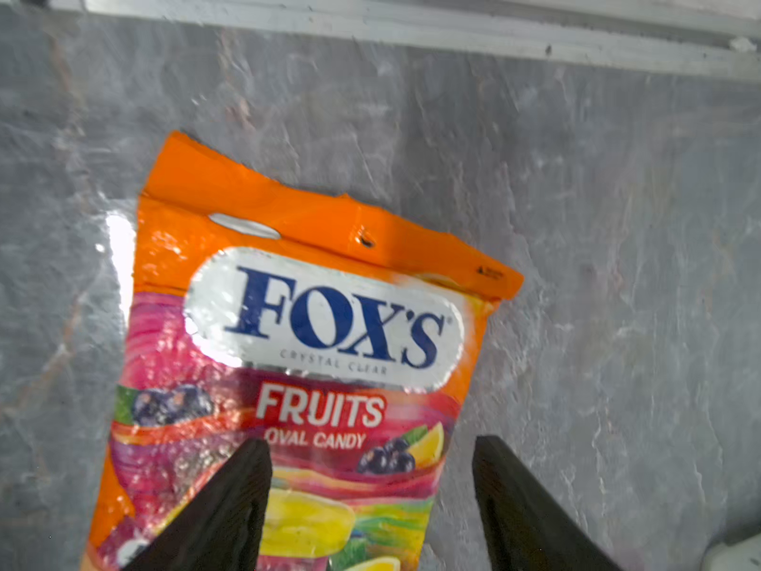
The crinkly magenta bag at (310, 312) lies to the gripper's left.
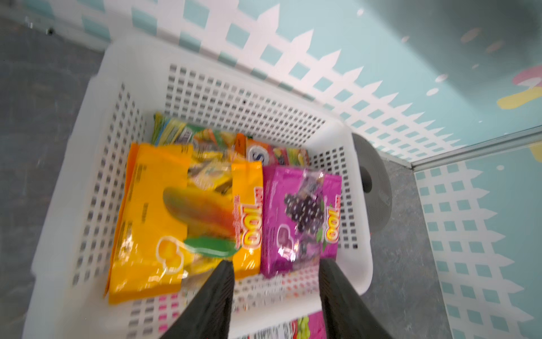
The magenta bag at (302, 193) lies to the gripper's right.
